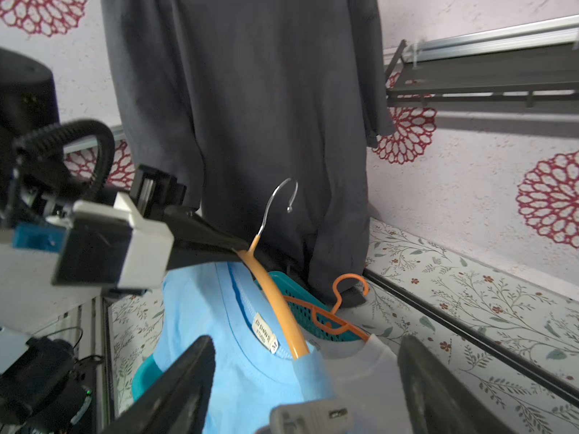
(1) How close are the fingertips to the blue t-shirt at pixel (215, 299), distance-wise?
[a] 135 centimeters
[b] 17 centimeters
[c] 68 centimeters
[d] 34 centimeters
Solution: b
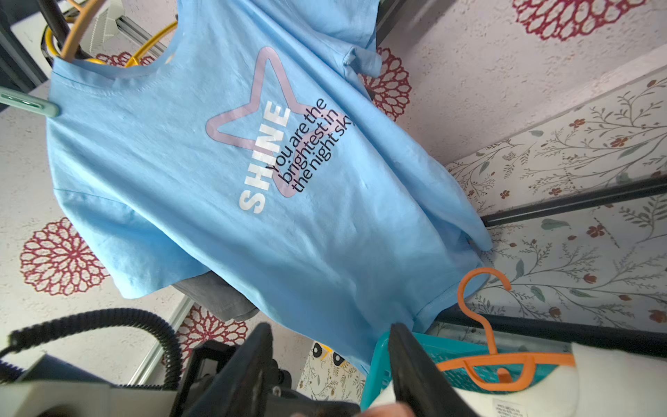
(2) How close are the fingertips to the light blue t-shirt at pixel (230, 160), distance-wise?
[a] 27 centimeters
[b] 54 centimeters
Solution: a
